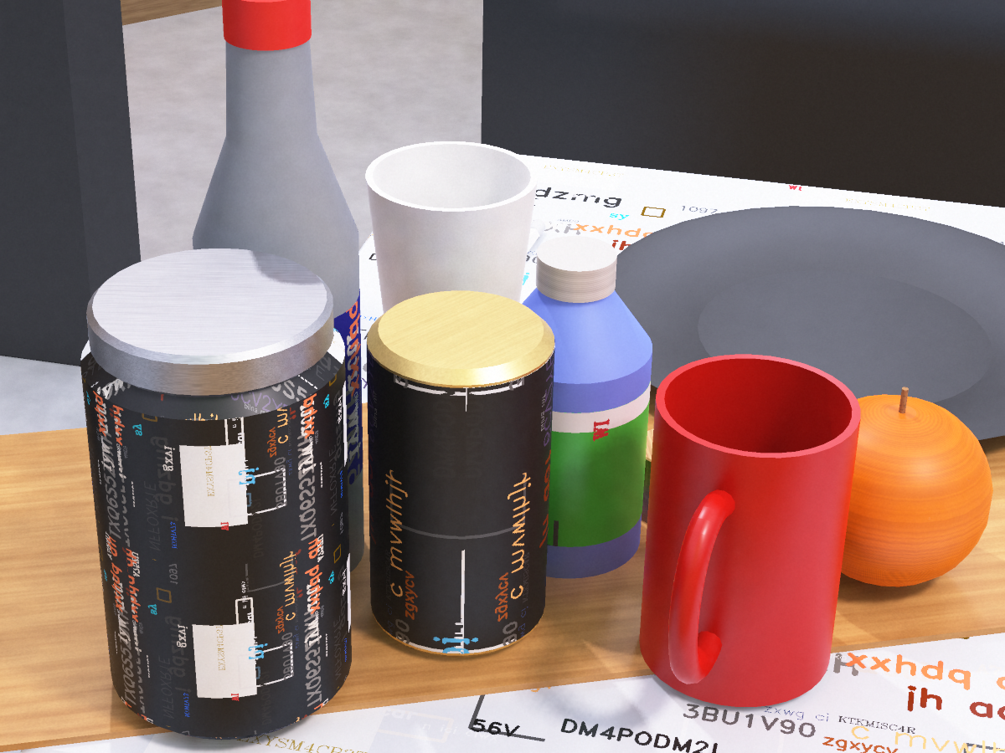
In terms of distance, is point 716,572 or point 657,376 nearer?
point 716,572

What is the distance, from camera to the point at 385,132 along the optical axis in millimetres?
2989

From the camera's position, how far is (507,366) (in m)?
0.67

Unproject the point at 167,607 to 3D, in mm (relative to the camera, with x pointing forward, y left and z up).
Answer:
(649, 111, -76)

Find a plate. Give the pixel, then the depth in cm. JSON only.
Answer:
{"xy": [831, 301], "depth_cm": 97.0}

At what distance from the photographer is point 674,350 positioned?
0.91 meters

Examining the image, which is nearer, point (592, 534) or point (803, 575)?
point (803, 575)

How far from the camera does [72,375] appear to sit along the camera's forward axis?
2328mm

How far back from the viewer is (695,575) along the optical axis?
641mm

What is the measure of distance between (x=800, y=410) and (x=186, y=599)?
0.754ft

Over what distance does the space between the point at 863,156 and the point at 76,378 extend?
128.6 centimetres

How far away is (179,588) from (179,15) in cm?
290.6

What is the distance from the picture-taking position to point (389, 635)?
0.73 meters

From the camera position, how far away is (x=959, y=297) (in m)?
0.97

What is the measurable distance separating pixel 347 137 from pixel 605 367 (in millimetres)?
2286

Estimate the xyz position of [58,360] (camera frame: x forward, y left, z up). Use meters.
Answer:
(2.345, 0.529, 0.019)

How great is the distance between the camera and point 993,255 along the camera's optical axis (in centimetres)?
99.4

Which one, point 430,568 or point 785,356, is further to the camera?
point 785,356

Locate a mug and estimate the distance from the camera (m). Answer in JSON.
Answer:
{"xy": [746, 527], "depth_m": 0.665}
